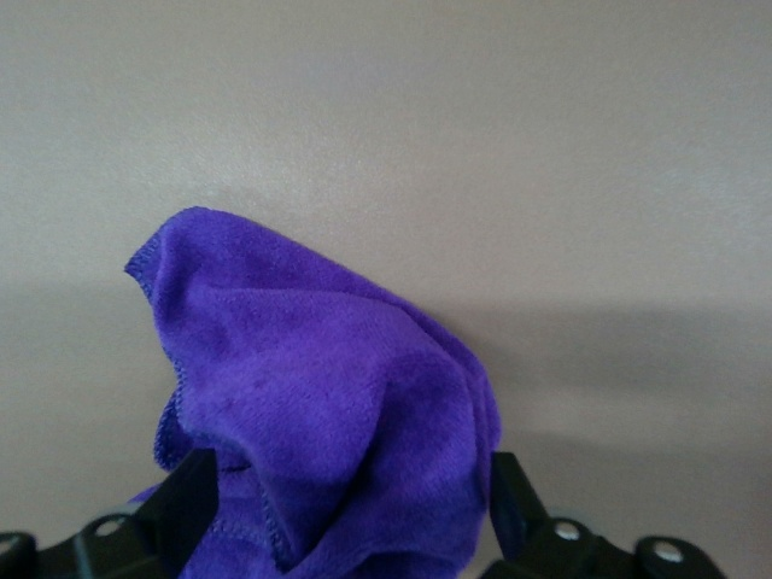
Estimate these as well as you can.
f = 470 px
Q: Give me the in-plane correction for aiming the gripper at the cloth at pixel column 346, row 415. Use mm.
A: Left 2 millimeters, up 25 millimeters
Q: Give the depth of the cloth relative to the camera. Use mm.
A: Around 139 millimeters
